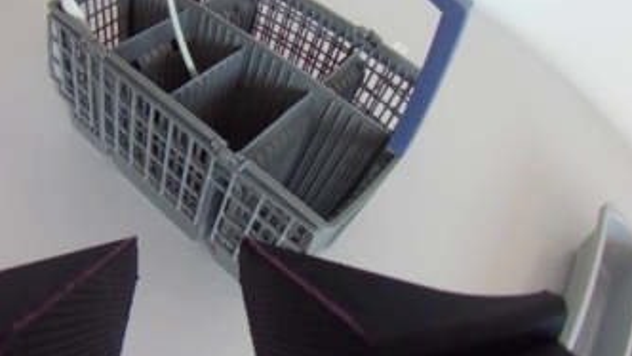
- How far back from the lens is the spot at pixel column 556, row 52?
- 0.638m
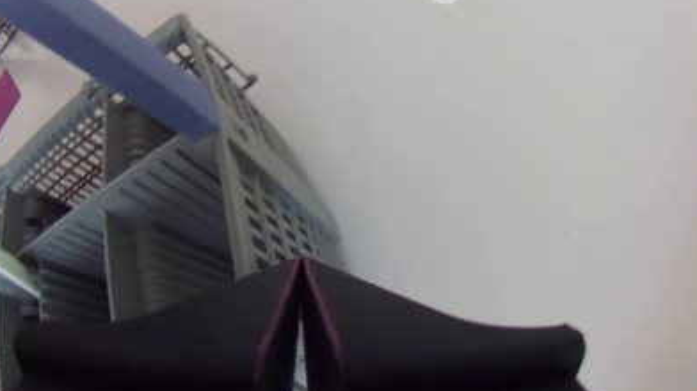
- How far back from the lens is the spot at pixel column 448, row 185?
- 0.216m
